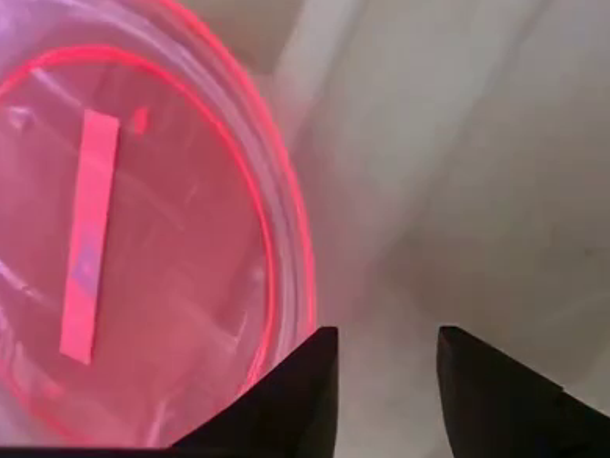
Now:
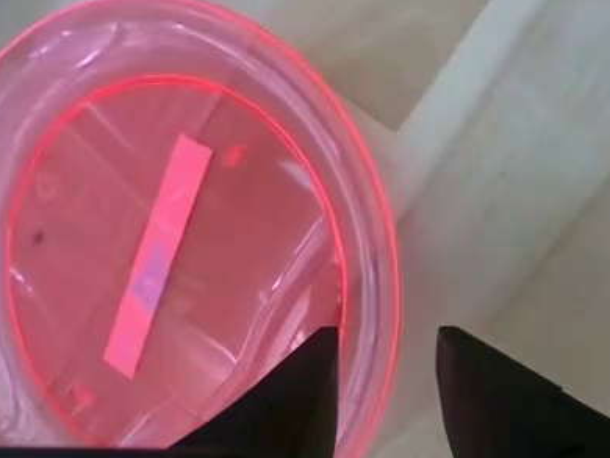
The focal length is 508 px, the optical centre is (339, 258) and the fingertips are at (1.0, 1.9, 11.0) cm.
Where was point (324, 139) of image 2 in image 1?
[214, 89]
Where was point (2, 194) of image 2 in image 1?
out of view
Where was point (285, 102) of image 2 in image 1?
[171, 55]
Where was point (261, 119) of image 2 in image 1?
[155, 77]
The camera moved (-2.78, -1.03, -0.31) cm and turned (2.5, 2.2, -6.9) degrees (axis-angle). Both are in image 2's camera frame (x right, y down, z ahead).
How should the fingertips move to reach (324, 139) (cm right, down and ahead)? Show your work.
Match in image 1: (214, 89)
Lens distortion: small
Without the rotation = (214, 89) rotated by (-2.5, -2.2, 6.9) degrees = (215, 97)
Shift in x = 215 - 324 = -109 px
Pixels from centre = 215 - 339 = -124 px
Depth = (focal length · move right - pixels from centre · move ahead) / shift = (508 · (-2.78) - (-124) · (-0.31)) / (-109) = (-1412.24 - 38.44) / (-109) = -1450.68 / (-109) = 13.3 cm
Right of the camera = (x - centre x) · depth / focal length = (324 - 339) · 13.3 / 508 = -0.4 cm
Down from the camera = (y - centre y) · depth / focal length = (139 - 258) · 13.3 / 508 = -3.1 cm
From the fingertips = (right, down, depth) - fingertips = (-0.4, -3.1, 13.3) - (1.0, 1.9, 11.0) = (-1.4, -5.0, 2.3) cm
Between the fingers? no
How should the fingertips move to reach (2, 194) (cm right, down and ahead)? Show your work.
Match in image 1: out of view, so can't triangulate
Depth ≈ 17.1 cm
Right of the camera ≈ -11.5 cm
Down from the camera ≈ -2.2 cm
From the fingertips = (right, down, depth) - fingertips = (-11.5, -2.2, 17.1) - (1.0, 1.9, 11.0) = (-12.5, -4.1, 6.1) cm
Between the fingers? no
